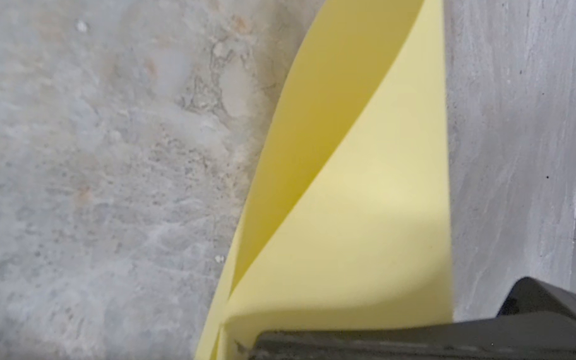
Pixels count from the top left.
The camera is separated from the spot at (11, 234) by 5.8 centimetres.
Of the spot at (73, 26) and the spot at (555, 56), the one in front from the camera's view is the spot at (73, 26).
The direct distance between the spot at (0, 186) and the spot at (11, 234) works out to 0.7 centimetres.
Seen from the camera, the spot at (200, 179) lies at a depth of 8.6 centimetres.
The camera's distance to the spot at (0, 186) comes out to 5.6 centimetres.
